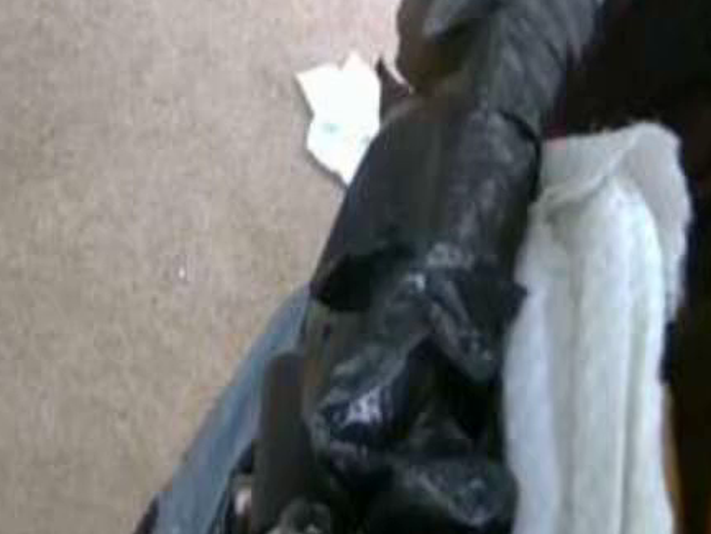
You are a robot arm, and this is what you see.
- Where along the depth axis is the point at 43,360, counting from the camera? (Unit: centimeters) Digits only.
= 47.1
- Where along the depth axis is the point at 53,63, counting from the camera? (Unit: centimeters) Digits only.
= 57.1
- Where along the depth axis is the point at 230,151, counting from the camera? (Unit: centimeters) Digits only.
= 63.3
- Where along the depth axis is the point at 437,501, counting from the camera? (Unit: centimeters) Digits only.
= 9.1
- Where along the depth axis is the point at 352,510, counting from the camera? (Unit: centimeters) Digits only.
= 9.5
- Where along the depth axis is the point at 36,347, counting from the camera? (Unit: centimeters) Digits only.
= 47.3
